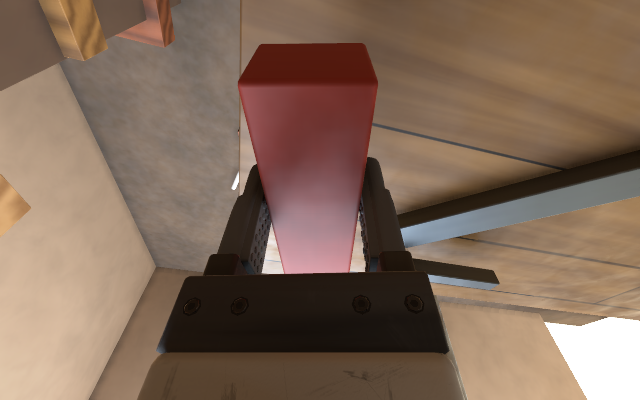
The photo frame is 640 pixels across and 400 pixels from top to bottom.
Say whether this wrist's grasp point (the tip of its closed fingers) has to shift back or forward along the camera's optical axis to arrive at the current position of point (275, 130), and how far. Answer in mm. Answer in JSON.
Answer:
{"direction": "back", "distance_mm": 49}

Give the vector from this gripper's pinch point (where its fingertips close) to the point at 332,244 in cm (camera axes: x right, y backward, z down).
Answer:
(0.9, 0.2, 3.7)

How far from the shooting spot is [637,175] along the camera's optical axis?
0.638 feet

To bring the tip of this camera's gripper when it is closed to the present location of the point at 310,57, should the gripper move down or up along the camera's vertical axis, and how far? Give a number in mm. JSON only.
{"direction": "up", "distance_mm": 32}

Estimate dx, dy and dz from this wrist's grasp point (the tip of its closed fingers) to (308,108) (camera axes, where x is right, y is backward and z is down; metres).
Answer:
(-0.001, 0.055, -0.013)

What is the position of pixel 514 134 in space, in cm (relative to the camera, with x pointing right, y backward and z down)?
(14.7, -19.1, -5.0)

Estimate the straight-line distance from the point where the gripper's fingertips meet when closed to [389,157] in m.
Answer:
0.10

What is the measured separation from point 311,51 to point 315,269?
110 mm

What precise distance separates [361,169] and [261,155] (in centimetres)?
3.6

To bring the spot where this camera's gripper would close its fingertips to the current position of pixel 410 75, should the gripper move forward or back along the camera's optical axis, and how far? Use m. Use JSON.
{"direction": "forward", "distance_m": 0.031}

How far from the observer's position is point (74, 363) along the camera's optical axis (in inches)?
48.99

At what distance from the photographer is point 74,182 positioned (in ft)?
3.44

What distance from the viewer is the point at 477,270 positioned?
11.41 inches

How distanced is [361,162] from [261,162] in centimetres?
3.6

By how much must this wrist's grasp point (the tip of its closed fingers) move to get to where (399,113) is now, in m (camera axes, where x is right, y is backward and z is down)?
(0.059, -0.050, -0.048)

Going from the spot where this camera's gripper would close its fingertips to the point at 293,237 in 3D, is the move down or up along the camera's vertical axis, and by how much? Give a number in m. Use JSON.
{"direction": "down", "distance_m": 0.032}

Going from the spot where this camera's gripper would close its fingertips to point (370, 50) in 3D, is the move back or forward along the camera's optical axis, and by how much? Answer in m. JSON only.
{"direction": "forward", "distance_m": 0.022}

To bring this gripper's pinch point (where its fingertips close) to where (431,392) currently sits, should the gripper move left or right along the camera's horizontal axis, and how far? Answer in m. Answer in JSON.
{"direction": "right", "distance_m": 0.024}

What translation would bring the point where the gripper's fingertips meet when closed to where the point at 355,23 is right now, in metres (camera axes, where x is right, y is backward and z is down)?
(0.022, -0.012, -0.085)

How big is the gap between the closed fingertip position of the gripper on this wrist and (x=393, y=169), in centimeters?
11.1
